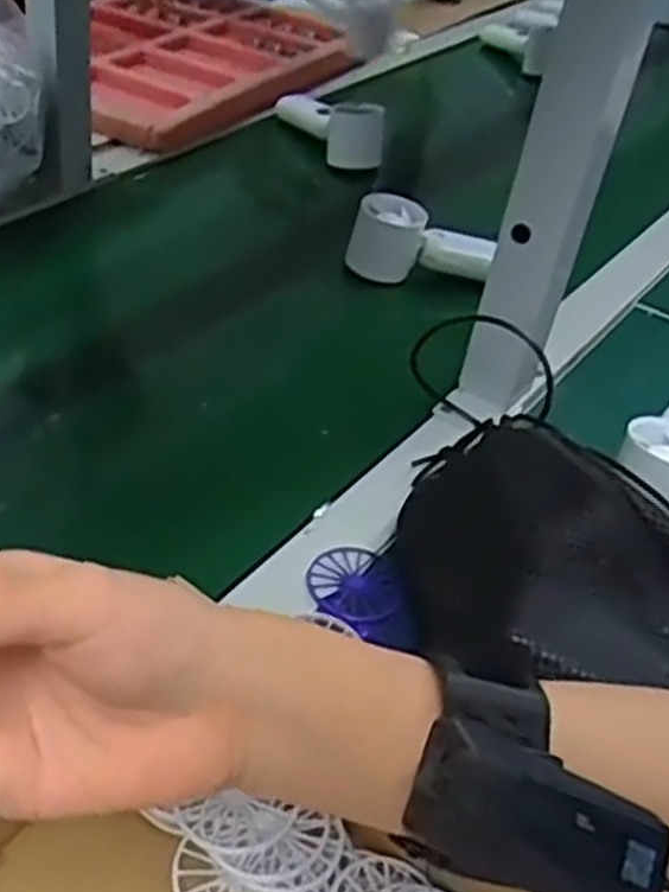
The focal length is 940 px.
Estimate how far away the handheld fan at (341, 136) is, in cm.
95.1
